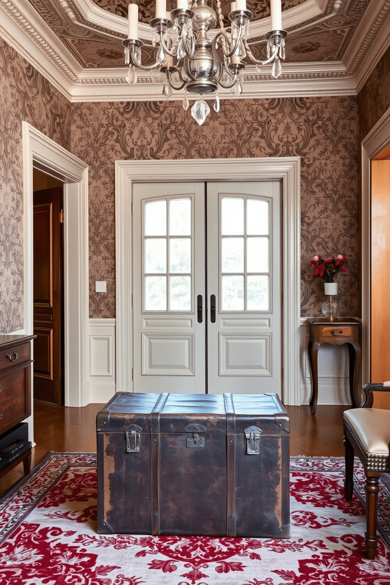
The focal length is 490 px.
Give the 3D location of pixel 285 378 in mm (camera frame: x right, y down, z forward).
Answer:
(945, 900, 5121)

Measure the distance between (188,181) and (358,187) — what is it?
1.75 meters

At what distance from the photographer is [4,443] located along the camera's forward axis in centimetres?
297

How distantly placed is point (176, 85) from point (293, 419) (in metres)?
3.33

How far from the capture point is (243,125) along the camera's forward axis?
5.10m

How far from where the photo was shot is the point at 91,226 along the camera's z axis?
5.25 metres

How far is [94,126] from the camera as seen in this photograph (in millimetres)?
5199

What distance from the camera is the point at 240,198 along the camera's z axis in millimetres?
5215

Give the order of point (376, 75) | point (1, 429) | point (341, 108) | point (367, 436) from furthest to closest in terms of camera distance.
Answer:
point (341, 108) → point (376, 75) → point (1, 429) → point (367, 436)

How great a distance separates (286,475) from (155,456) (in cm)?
64

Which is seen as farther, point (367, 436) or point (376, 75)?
point (376, 75)

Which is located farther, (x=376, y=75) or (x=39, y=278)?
(x=39, y=278)

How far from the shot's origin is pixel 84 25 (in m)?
4.00

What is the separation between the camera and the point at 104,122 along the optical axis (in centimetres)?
520

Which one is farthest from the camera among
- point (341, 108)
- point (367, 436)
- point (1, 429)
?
point (341, 108)

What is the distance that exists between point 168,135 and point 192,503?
12.6 feet

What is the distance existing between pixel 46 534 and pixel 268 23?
4.07m

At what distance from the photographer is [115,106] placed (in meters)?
5.18

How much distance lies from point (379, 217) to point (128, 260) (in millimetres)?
2531

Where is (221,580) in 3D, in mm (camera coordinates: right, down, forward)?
(115, 1225, 2092)

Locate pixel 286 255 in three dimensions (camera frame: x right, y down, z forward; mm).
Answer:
(946, -385, 5086)

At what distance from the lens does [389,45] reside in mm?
3826
